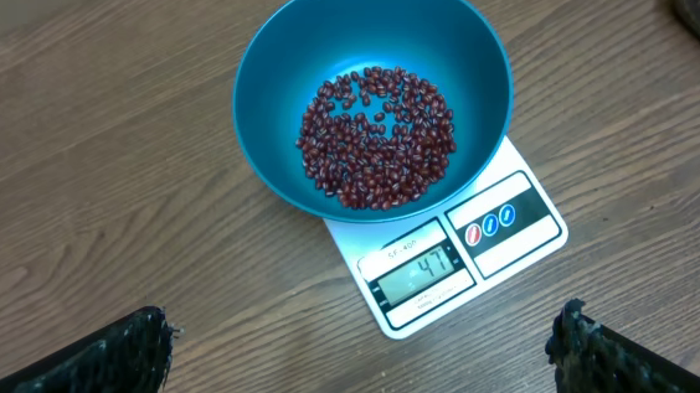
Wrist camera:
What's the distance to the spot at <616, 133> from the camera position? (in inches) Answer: The depth is 12 inches.
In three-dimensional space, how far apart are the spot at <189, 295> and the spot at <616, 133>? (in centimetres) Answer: Roughly 36 centimetres.
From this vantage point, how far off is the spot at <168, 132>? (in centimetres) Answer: Maybe 37 centimetres.
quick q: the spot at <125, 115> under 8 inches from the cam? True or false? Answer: false
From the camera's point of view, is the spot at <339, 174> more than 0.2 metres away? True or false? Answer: true
